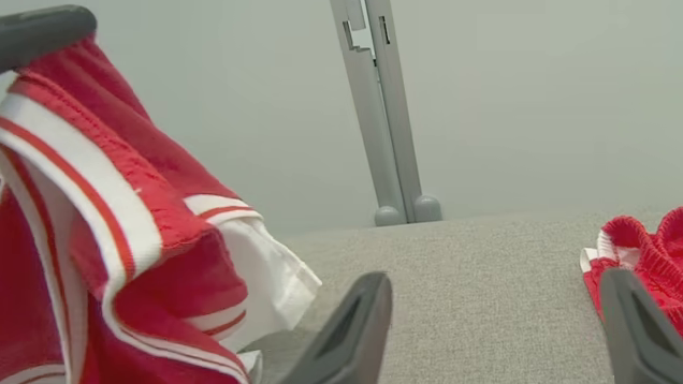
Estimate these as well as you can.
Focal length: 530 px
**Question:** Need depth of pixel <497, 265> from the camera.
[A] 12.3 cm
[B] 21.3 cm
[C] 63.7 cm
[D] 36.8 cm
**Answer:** [D] 36.8 cm

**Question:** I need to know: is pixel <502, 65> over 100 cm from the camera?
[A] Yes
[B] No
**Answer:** [B] No

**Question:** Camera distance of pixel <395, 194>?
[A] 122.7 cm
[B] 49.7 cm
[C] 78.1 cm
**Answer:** [C] 78.1 cm

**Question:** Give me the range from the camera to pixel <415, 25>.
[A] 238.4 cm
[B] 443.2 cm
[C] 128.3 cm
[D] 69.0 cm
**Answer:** [D] 69.0 cm

